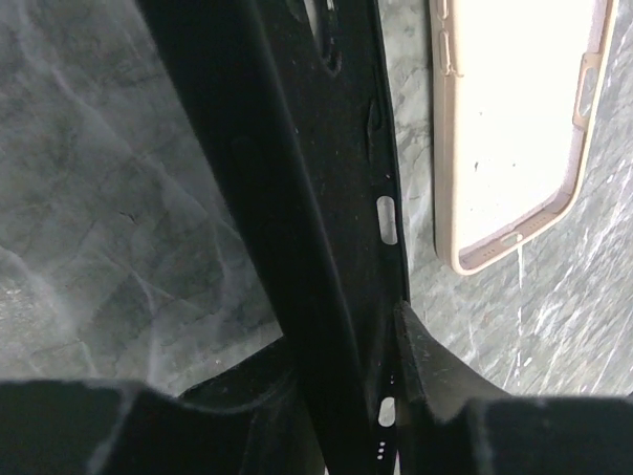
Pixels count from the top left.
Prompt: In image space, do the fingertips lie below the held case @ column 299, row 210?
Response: yes

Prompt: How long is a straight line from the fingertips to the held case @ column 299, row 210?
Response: 0.09 meters

